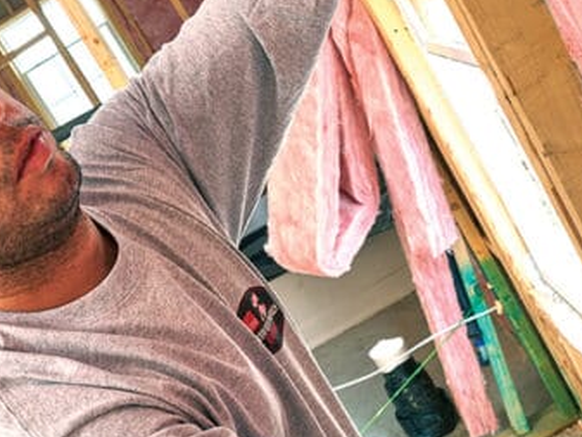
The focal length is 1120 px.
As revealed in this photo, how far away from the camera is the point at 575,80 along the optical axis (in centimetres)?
197

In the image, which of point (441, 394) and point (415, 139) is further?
point (441, 394)

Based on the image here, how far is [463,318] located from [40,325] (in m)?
2.72

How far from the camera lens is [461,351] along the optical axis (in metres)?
4.07

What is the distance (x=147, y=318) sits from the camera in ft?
5.09

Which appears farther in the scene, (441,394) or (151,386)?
(441,394)

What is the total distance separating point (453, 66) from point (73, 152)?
39.1 inches

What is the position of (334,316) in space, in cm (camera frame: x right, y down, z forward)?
(25, 58, 656)

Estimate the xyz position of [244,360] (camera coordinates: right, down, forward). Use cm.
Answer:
(-7, 20, 160)

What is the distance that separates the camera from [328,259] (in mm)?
3612

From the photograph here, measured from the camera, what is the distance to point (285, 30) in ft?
5.79

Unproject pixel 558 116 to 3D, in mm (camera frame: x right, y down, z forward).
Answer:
(463, -176, 1943)

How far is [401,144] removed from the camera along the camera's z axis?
3332 mm

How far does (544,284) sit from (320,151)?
0.80 meters

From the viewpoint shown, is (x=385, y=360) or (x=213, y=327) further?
(x=385, y=360)

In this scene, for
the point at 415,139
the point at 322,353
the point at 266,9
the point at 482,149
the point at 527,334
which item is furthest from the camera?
the point at 322,353

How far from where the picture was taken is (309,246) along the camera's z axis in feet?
12.0

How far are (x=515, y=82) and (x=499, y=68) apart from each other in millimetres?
36

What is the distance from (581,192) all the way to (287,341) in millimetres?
575

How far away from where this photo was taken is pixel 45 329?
1.51 m

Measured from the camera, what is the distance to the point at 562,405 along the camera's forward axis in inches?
170

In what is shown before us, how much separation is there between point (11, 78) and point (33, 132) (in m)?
11.4

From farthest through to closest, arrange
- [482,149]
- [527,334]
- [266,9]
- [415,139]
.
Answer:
[527,334], [415,139], [482,149], [266,9]
